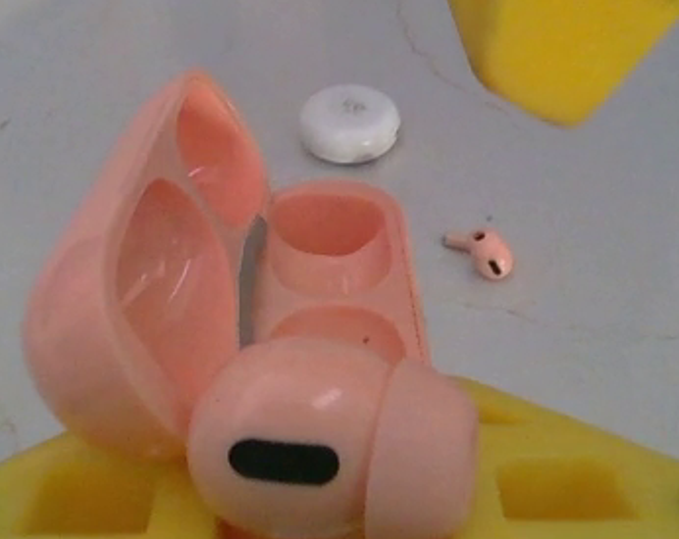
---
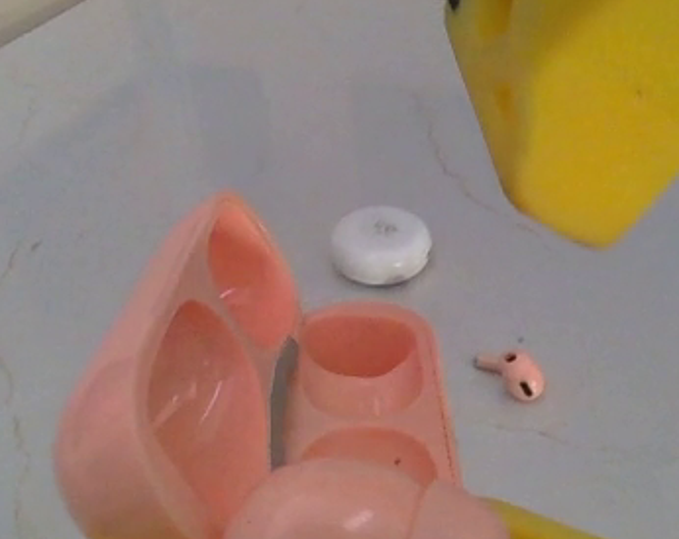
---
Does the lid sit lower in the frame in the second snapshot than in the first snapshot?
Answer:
yes
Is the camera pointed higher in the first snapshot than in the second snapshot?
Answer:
no
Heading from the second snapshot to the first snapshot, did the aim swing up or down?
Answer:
down
